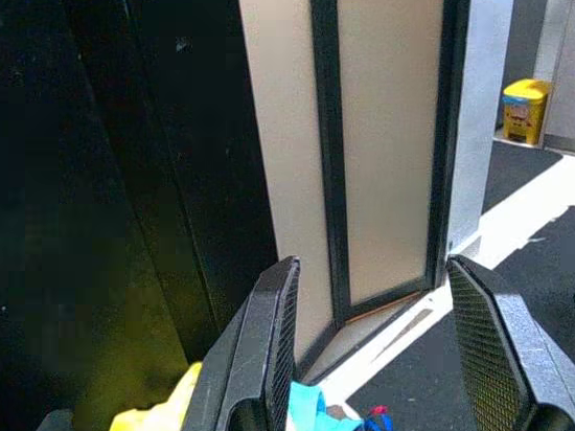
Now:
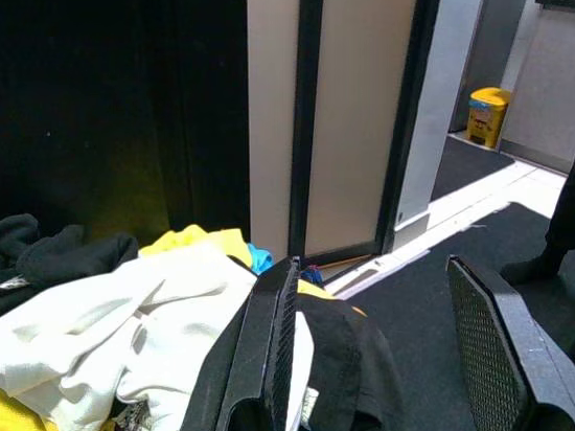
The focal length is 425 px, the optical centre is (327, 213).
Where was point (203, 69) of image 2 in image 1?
[203, 165]
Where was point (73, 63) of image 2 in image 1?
[27, 204]
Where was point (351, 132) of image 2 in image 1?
[386, 165]
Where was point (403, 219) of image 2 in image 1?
[454, 245]
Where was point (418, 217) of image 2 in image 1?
[471, 240]
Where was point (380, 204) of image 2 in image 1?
[425, 236]
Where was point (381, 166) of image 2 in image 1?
[422, 196]
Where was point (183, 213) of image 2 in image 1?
[204, 335]
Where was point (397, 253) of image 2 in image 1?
hidden
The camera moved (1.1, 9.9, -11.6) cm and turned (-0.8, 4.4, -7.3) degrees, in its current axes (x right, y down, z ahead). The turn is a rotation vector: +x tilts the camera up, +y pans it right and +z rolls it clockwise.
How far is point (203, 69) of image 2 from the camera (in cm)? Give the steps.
Same point in image 1: (203, 165)
Lens distortion: small
Without the rotation = (203, 165) rotated by (0.8, -4.4, 7.3) degrees = (174, 140)
Parallax in y = 140 - 69 = 71 px
Pixels from centre = 140 - 213 = -73 px
Depth = (focal length * move down - pixels from centre * move ahead) / parallax = (425 * 9.9 - (-73) * (-11.6)) / 71 = (4207.5 - 846.8) / 71 = 3360.7 / 71 = 47.3 cm
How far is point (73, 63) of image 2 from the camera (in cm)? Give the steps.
Same point in image 1: (27, 204)
Lens distortion: small
Without the rotation = (27, 204) rotated by (0.8, -4.4, 7.3) degrees = (-21, 155)
Parallax in x = -21 - 73 = -94 px
Pixels from centre = -21 - 327 = -348 px
Depth = (focal length * move right - pixels from centre * move ahead) / parallax = (425 * 1.1 - (-348) * (-11.6)) / (-94) = (467.5 - 4036.8) / (-94) = -3569.3 / (-94) = 38.0 cm
